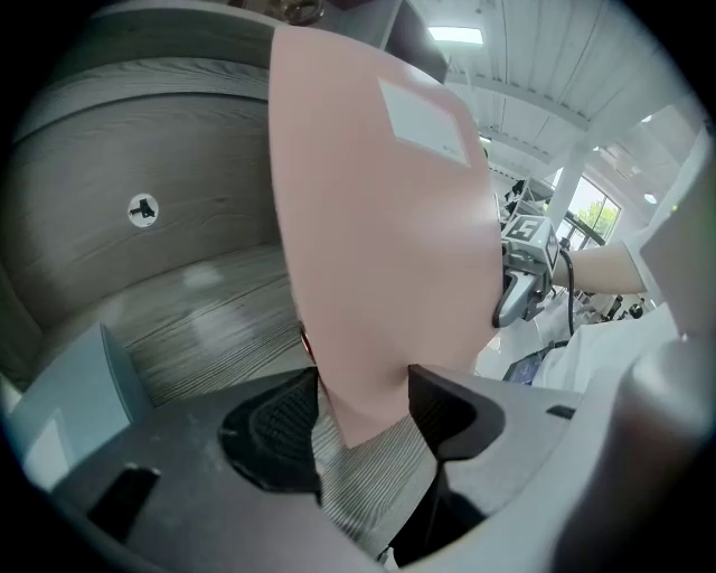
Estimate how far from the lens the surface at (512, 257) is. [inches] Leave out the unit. 7.8
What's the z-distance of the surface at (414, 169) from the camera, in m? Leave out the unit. 0.088
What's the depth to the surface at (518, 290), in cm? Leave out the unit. 16.8
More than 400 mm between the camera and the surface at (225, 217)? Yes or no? no
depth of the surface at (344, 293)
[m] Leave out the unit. 0.075
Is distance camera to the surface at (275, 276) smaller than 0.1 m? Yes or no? no
